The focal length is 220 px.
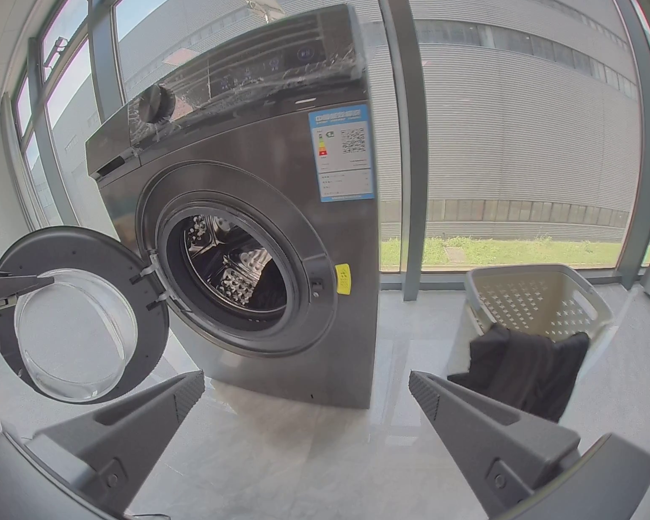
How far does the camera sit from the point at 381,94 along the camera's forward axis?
68.4cm

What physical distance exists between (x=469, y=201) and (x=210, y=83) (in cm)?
96.0

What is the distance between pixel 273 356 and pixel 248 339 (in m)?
0.072

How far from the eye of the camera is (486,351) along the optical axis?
34.7 cm

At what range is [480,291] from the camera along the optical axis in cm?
54.8

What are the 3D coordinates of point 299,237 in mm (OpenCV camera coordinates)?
(-37, -34, 319)

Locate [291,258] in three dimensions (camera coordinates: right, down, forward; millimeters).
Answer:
(-52, -3, 346)

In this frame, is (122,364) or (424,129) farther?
(424,129)

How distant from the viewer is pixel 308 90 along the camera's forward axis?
0.686ft

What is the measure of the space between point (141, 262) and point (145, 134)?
0.290 meters

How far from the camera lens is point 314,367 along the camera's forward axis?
482 millimetres

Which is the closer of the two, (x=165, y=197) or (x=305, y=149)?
(x=305, y=149)

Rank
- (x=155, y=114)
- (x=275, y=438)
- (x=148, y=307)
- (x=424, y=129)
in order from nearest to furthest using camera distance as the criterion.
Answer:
1. (x=155, y=114)
2. (x=148, y=307)
3. (x=275, y=438)
4. (x=424, y=129)

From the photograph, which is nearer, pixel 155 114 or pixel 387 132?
pixel 155 114

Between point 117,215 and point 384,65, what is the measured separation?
95.2 cm

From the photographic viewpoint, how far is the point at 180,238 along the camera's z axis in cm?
43.9

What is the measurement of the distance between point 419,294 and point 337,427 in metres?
0.684

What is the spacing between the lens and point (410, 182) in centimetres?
71.5

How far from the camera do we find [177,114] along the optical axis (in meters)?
0.232

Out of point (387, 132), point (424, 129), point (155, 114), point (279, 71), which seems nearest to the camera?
point (279, 71)

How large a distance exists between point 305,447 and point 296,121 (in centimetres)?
72.9

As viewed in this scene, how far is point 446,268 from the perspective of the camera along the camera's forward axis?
992 millimetres

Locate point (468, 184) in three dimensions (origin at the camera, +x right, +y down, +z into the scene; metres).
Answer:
(0.576, -0.299, 0.778)
